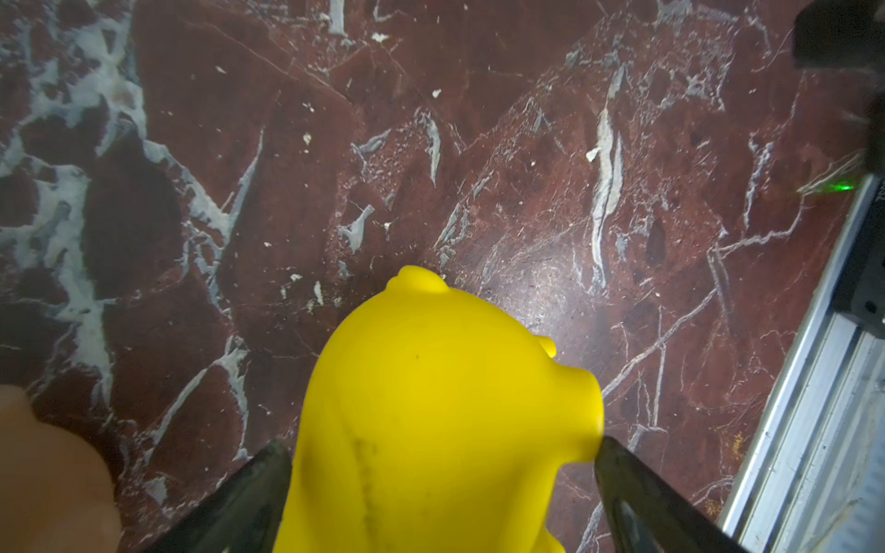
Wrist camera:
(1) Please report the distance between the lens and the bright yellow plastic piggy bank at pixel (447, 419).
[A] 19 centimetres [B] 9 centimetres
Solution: [B]
